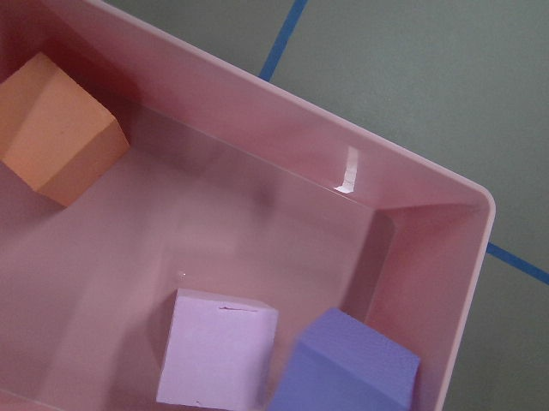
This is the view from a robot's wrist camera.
distance camera point (236, 384)
[A] 351 mm
[B] 160 mm
[C] 108 mm
[D] 237 mm
D
distance camera point (188, 77)
[A] 110 mm
[B] 74 mm
[C] 246 mm
[D] 165 mm
C
distance camera point (86, 187)
[A] 467 mm
[B] 288 mm
B
distance camera point (31, 169)
[A] 2269 mm
[B] 230 mm
[C] 494 mm
[D] 1058 mm
B
distance camera point (137, 24)
[A] 118 mm
[B] 214 mm
B
distance camera point (110, 134)
[A] 144 mm
[B] 254 mm
B
distance camera point (242, 20)
[A] 168 mm
[B] 480 mm
[C] 338 mm
[D] 238 mm
C
